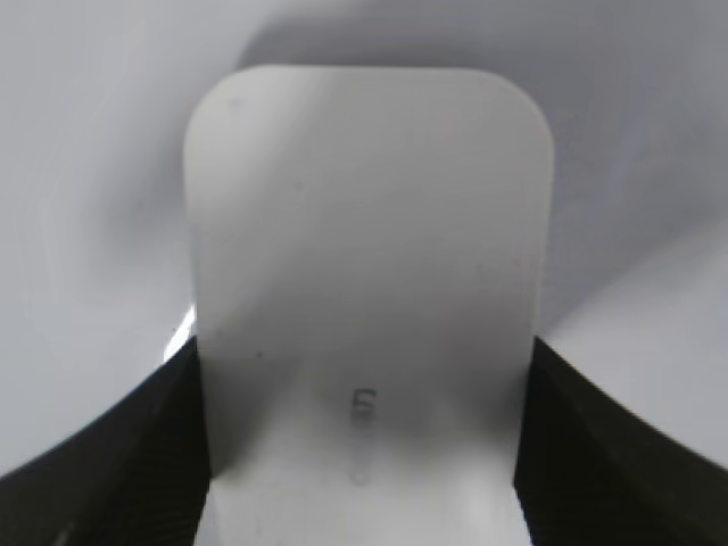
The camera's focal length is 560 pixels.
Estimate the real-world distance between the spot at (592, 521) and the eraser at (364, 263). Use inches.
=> 2.1 in
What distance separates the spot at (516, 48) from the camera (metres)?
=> 0.123 m
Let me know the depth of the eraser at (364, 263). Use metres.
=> 0.100 m
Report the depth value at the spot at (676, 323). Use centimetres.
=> 14.9 cm
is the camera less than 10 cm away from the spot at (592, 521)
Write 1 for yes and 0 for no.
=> 1
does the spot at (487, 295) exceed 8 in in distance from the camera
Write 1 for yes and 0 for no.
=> 0
